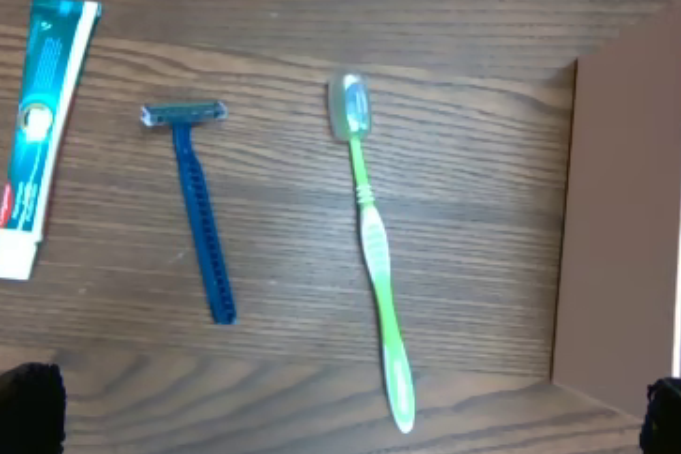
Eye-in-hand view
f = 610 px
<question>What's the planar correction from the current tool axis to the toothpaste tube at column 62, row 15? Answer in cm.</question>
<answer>left by 14.7, up by 1.3</answer>
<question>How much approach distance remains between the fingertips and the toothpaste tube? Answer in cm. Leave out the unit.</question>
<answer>24.4</answer>
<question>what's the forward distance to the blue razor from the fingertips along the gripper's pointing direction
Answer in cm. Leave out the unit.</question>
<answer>21.7</answer>
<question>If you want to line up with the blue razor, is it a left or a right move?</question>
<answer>left</answer>
